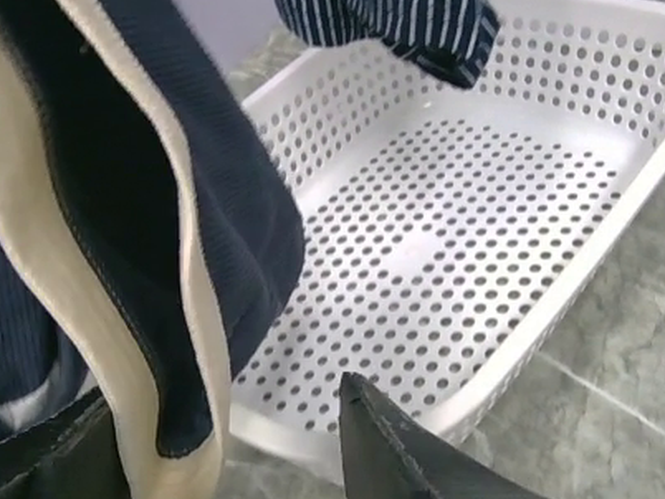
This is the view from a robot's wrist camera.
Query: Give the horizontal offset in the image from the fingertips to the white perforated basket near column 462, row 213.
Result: Right: 5.1 inches
